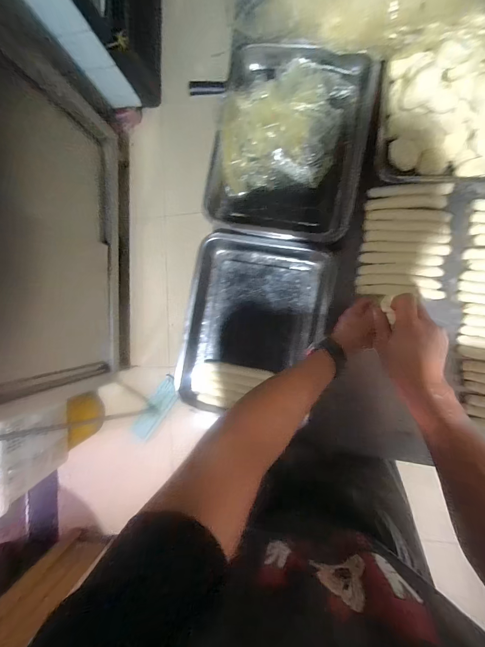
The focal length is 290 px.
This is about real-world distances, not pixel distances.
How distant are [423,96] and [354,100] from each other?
12.8 centimetres

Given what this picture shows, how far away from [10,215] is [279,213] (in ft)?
2.997

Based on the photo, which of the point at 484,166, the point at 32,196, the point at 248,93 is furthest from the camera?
the point at 32,196

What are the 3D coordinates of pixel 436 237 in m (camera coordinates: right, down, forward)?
(0.373, -0.166, 0.551)

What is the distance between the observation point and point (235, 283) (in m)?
0.643

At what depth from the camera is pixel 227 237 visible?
61.0cm

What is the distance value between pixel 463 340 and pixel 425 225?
23.3 centimetres

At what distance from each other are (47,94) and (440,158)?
1.268 m

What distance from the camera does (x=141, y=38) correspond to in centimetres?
124.9

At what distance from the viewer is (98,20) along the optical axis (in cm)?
100.6

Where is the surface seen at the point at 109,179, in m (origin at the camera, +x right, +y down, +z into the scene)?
(-0.606, -0.655, 1.301)

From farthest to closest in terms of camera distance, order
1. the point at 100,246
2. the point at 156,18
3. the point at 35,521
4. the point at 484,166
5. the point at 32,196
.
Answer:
the point at 35,521, the point at 156,18, the point at 100,246, the point at 32,196, the point at 484,166

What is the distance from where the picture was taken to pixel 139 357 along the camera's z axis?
4.886 feet

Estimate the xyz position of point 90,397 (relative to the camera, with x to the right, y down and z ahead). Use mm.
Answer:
(-708, 346, 1330)

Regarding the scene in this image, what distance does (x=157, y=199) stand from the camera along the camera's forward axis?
146.6 cm

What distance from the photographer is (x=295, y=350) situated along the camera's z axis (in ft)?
1.990

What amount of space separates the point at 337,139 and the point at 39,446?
1365 mm

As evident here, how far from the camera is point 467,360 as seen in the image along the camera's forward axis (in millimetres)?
552

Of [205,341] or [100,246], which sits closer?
[205,341]

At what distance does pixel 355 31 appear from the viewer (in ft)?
1.655

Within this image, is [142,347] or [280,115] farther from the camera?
[142,347]

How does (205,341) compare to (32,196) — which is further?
(32,196)

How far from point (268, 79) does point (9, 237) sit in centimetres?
91.3
